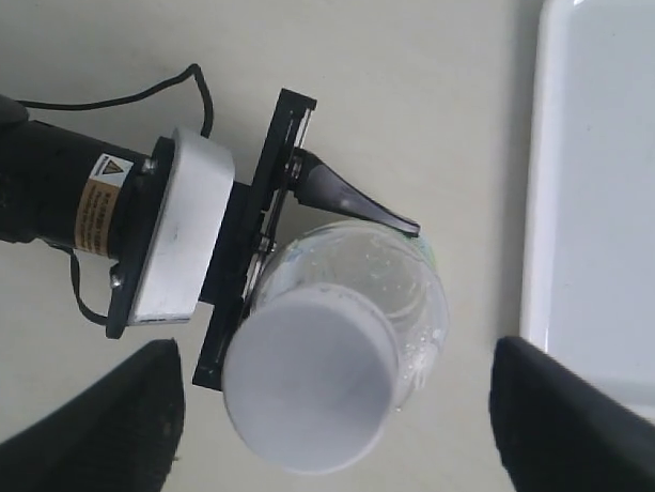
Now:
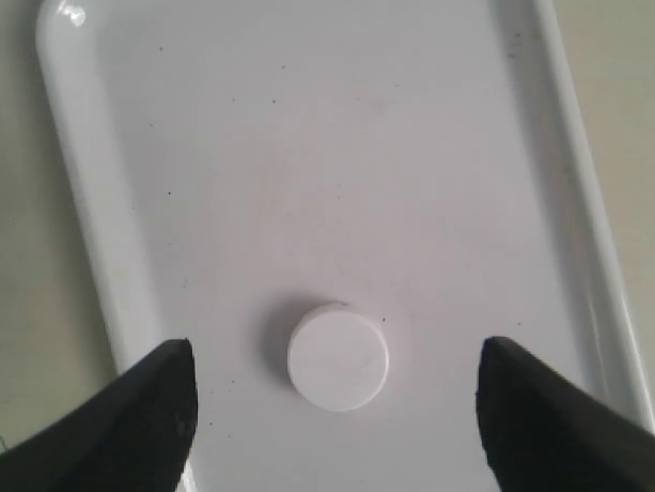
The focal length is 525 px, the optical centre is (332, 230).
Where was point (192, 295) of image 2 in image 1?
[582, 206]
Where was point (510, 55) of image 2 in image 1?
out of view
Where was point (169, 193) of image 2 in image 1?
[589, 136]
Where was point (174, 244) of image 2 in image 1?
[582, 170]
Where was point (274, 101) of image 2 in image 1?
out of view
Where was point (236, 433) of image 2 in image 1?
[582, 302]
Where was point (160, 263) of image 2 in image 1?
[568, 179]
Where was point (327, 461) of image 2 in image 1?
[638, 339]
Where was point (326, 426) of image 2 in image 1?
[645, 316]
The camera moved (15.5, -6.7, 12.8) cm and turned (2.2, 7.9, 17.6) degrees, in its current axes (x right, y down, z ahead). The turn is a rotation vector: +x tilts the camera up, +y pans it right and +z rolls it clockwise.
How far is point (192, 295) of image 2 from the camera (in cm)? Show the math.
Match in image 1: (582, 206)
Lens distortion: small
Corrected for the turn = (582, 206) rotated by (-2.2, -7.9, -17.6) degrees = (484, 167)
Parallax in x = 484 - 192 = 292 px
Pixels from centre = 484 - 332 = 152 px
Depth = (focal length * move right - pixels from centre * move ahead) / parallax = (525 * 15.5 - 152 * 12.8) / 292 = (8137.5 - 1945.6) / 292 = 6191.9 / 292 = 21.2 cm
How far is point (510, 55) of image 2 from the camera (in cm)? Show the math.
Match in image 1: out of view, so can't triangulate
Estimated depth ~ 21.1 cm
